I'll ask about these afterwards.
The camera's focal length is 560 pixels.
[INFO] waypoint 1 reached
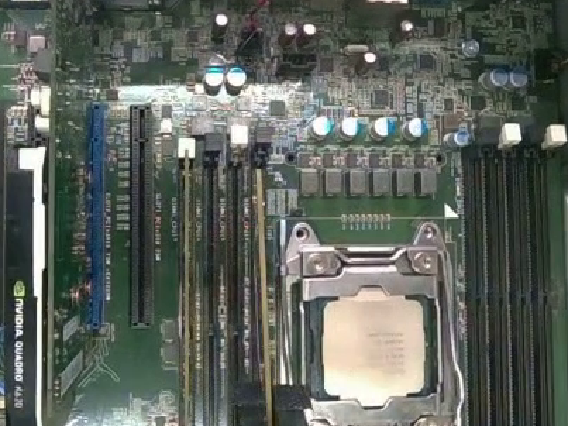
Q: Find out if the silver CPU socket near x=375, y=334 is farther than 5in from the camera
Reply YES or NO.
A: YES
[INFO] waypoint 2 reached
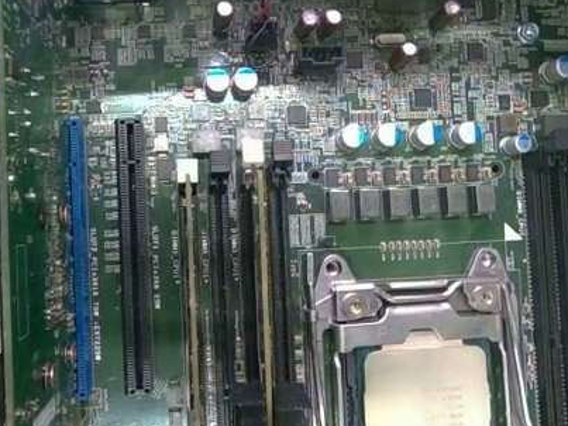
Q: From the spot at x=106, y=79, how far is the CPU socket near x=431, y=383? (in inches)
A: approximately 6.0in
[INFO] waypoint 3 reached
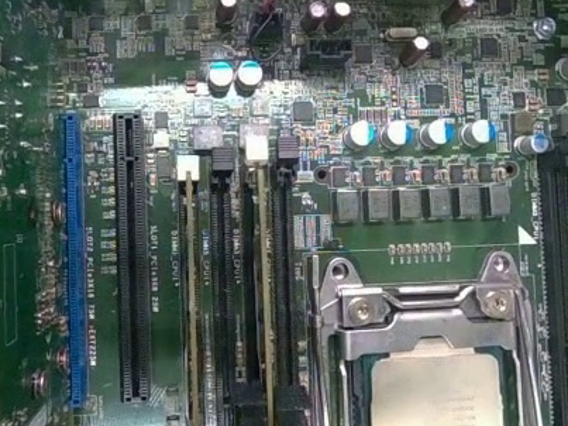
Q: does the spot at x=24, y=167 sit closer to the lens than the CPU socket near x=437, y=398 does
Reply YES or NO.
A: YES
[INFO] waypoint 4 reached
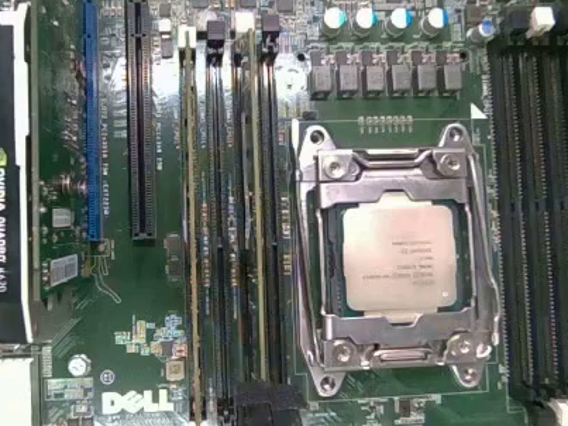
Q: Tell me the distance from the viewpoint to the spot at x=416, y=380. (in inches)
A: approximately 8.8in
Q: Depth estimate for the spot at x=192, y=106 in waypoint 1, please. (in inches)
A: approximately 9.2in
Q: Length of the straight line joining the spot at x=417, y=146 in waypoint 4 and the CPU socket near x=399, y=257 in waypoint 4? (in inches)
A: approximately 1.8in
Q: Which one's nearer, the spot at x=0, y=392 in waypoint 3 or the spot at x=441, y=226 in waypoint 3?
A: the spot at x=0, y=392 in waypoint 3
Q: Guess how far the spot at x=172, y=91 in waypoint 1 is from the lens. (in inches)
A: approximately 9.2in
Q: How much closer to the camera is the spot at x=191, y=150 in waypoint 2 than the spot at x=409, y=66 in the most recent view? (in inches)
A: 1.3in
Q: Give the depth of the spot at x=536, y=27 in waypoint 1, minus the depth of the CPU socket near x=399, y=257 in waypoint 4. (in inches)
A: 1.8in
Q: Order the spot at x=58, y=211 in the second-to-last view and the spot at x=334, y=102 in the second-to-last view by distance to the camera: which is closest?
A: the spot at x=58, y=211 in the second-to-last view
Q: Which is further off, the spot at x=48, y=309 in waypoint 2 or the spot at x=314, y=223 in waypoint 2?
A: the spot at x=314, y=223 in waypoint 2
